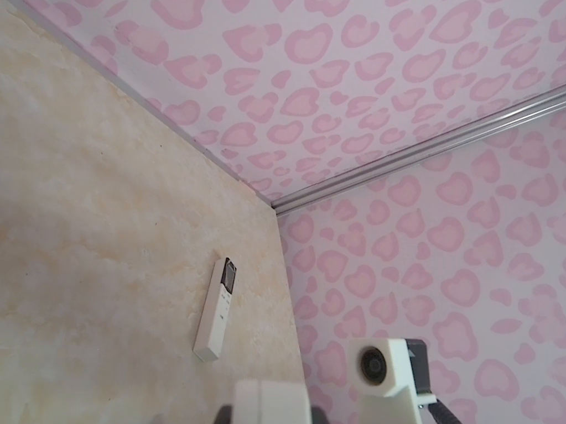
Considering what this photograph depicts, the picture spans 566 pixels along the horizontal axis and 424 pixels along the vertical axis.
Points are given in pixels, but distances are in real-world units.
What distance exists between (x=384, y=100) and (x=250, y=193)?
32.3 cm

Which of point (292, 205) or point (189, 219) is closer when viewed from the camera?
point (189, 219)

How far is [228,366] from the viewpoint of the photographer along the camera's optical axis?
1.771ft

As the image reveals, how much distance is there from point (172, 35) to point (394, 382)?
473 mm

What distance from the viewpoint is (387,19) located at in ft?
1.816

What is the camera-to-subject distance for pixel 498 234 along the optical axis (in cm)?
78.3

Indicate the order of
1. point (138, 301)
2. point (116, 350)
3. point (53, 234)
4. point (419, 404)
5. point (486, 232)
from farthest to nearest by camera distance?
point (486, 232)
point (138, 301)
point (116, 350)
point (53, 234)
point (419, 404)

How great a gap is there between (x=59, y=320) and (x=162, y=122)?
13.27 inches

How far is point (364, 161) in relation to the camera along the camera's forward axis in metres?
0.891

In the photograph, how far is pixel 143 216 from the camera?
0.466 metres

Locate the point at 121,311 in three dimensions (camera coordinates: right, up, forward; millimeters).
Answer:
(-172, -99, 386)

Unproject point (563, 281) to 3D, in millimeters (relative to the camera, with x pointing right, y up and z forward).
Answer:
(528, -123, 720)

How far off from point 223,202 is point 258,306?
191 millimetres

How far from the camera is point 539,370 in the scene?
27.46 inches

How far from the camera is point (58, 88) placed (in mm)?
399

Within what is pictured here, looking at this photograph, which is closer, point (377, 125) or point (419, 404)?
point (419, 404)

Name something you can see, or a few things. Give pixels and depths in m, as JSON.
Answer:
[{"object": "white remote", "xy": [214, 318], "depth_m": 0.499}]

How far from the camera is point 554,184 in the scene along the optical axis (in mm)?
768
